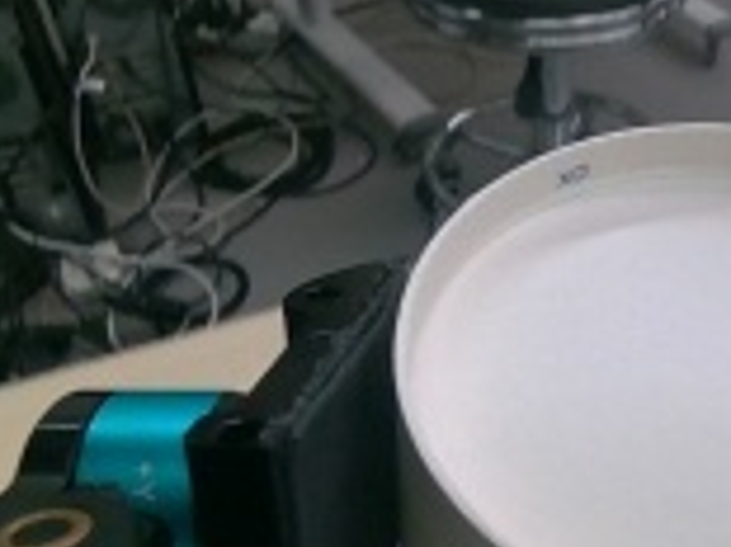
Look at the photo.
Which is the more faraway one, the spot at x=450, y=96 or the spot at x=257, y=304?
(1) the spot at x=257, y=304
(2) the spot at x=450, y=96
Answer:
2
How far away does the spot at x=7, y=77 sit from the point where this was shot?
(1) 2.95 meters
(2) 1.34 meters
(3) 1.99 meters
(4) 4.38 meters
Answer:
2
Please determine how far apart the spot at x=257, y=304 and the spot at x=266, y=247 are.
(1) 0.04 meters
(2) 0.07 meters
(3) 0.21 meters
(4) 0.12 meters
Answer:
4
How far is the spot at x=266, y=247 from me, looking through this camera?
(1) 0.87 meters
(2) 0.51 meters
(3) 2.51 meters
(4) 1.48 meters
Answer:
4
Tell me the distance between the camera and the spot at x=393, y=223.
(1) 0.74 meters
(2) 0.36 meters
(3) 1.49 meters
Answer:
3
From the camera, how far is the spot at x=120, y=153?
(1) 3.37 meters
(2) 0.36 meters
(3) 0.76 meters
(4) 1.60 meters
Answer:
4
In this photo, does the spot at x=143, y=40 lie less than 0.84 meters from the point the shot was taken from?
(1) No
(2) Yes
Answer:
1
